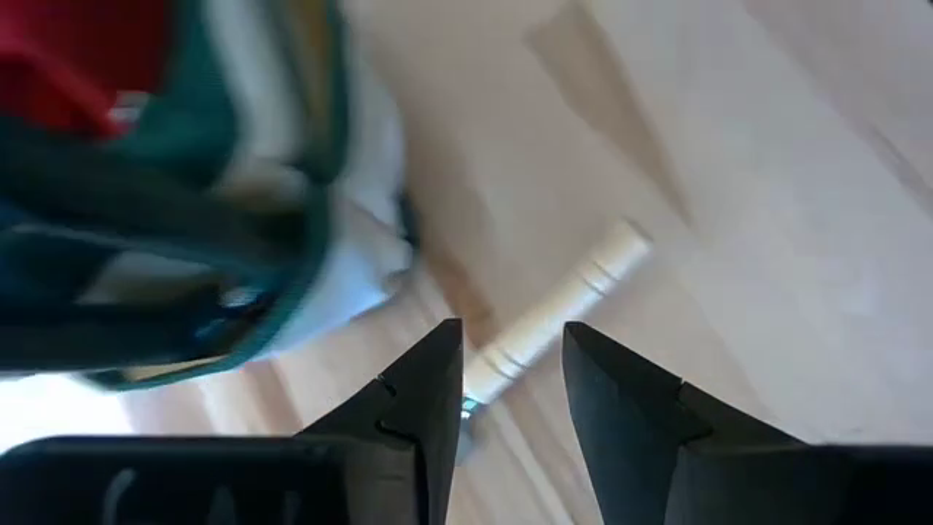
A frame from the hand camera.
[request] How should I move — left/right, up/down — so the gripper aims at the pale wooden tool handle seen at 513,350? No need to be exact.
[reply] Jog 7 millimetres to the right and 42 millimetres down.
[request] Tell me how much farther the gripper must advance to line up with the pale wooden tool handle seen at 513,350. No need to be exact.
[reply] 71 millimetres.
